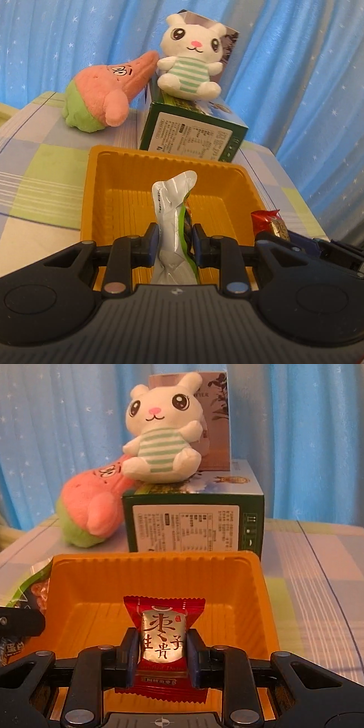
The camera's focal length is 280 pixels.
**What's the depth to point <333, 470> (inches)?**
Depth: 24.0 in.

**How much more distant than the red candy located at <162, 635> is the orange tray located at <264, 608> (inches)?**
Looks like 5.2 in.

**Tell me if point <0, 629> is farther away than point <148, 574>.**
Nope.

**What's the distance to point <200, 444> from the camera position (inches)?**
Maybe 18.2 in.

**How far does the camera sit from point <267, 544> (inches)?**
Looks like 20.0 in.

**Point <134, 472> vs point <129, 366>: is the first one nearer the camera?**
Yep.

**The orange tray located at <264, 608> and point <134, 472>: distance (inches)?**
~10.0 in

